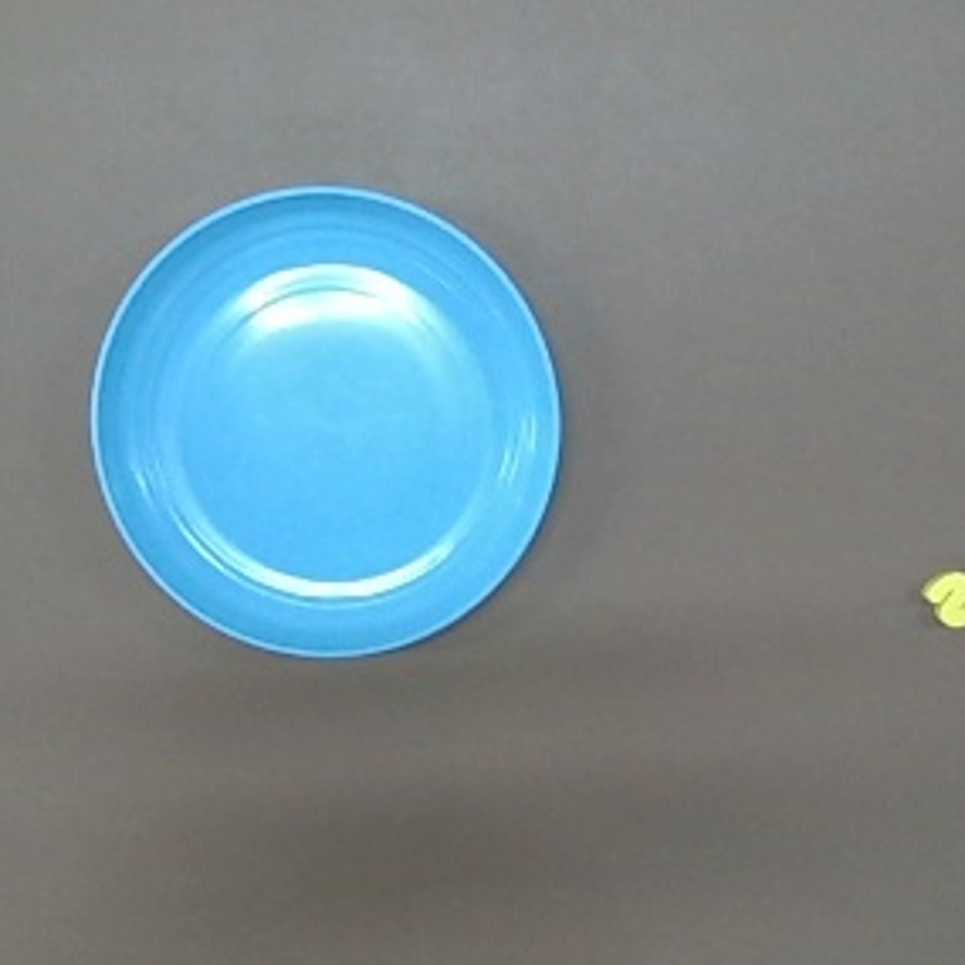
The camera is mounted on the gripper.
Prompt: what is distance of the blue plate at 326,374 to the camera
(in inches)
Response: Its depth is about 22.3 in.

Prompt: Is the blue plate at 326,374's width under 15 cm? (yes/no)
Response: No

